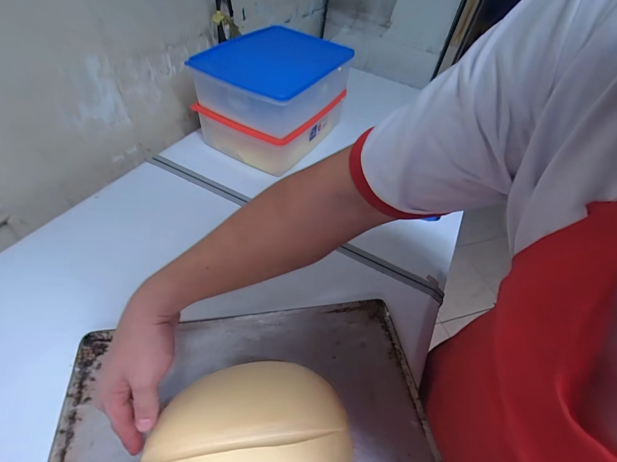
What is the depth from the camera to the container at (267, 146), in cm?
78.4
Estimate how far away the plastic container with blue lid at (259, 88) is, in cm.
71.7
